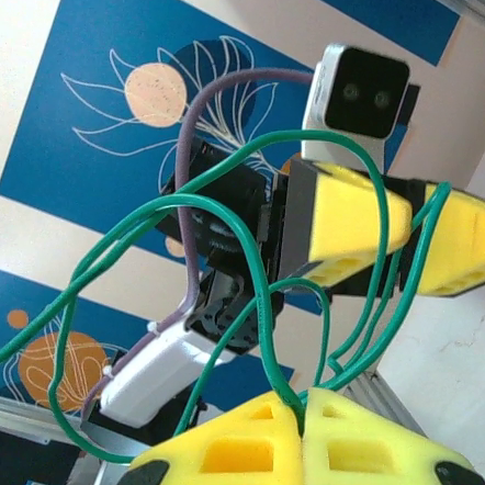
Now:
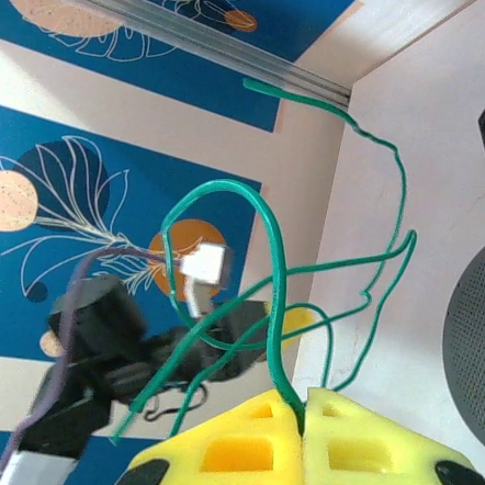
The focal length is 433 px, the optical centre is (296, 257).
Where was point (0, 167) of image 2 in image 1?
[158, 59]
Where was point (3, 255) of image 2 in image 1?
[147, 149]
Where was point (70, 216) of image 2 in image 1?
[213, 122]
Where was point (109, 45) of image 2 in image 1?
out of view
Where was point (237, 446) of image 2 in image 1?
on the gripper
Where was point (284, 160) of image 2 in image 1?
[441, 100]
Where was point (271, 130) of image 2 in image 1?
[435, 62]
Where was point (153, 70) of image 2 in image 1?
out of view
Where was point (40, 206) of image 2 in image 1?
[187, 106]
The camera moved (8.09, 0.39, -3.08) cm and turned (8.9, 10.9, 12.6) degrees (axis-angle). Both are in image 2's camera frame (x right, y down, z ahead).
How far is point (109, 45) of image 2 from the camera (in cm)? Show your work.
In image 1: out of view, so can't triangulate
Estimated depth ≈ 78.1 cm
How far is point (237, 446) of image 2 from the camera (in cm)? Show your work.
In image 1: it moves with the camera, so can't triangulate
Estimated depth ≈ 7.2 cm
